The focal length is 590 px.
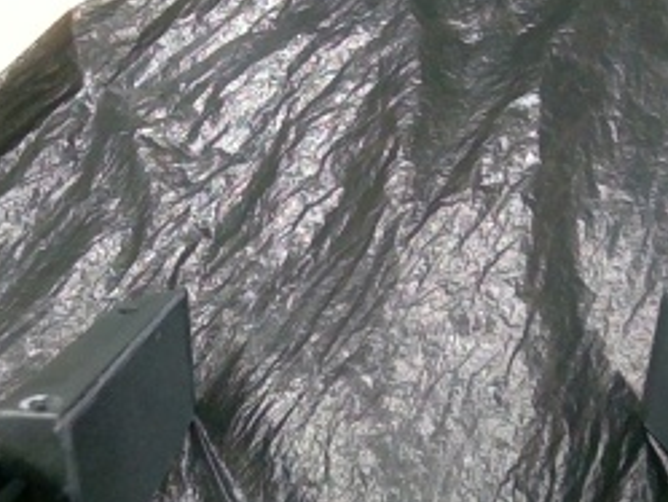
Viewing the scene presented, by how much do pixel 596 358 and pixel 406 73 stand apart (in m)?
0.09

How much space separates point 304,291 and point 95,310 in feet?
0.13

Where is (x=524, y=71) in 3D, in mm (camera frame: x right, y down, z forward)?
(50, -47, 154)

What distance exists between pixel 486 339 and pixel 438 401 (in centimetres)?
1.6

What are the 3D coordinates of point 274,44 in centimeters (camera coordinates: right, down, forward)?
(-1.6, -5.6, 16.2)

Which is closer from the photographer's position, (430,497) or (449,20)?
(430,497)

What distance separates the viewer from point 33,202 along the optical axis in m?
0.14

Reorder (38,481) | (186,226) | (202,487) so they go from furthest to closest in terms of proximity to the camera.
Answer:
(186,226)
(202,487)
(38,481)

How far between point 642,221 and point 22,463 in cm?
12.5

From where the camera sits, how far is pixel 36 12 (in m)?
0.16

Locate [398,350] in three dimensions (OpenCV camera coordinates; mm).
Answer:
(13, 20, 115)

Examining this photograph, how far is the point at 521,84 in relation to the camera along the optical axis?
0.15 metres

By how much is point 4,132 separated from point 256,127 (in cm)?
6.2

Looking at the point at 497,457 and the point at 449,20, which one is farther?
the point at 449,20

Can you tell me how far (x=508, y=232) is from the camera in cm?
12.7

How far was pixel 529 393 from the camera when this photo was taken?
109mm

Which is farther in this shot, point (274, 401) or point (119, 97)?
point (119, 97)

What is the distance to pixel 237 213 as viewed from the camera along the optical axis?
0.434 ft

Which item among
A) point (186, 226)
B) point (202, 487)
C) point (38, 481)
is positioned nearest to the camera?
point (38, 481)

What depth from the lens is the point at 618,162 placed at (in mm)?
137

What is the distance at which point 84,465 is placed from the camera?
0.06 m

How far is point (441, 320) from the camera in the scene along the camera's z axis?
0.387ft

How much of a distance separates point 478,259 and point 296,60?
0.243 ft
